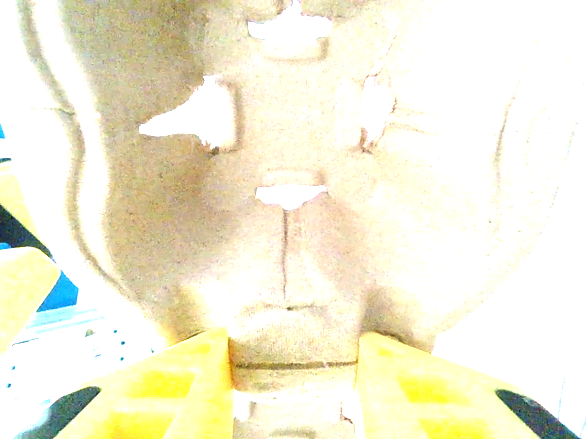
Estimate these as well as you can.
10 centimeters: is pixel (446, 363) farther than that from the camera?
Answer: No
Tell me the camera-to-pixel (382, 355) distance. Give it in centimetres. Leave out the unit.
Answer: 7.6
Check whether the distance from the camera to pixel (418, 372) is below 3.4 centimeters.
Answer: No
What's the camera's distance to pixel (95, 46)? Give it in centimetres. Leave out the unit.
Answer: 6.6
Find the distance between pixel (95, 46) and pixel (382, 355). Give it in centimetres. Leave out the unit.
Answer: 8.3
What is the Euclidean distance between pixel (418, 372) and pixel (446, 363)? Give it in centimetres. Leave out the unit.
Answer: 0.7
